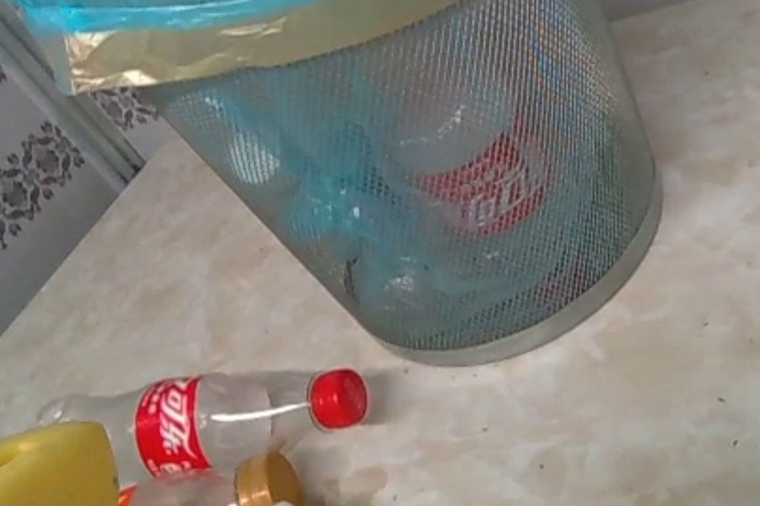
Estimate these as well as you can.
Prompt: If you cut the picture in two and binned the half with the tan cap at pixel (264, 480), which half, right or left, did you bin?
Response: left

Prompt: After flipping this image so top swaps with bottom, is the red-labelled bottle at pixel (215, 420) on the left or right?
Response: left

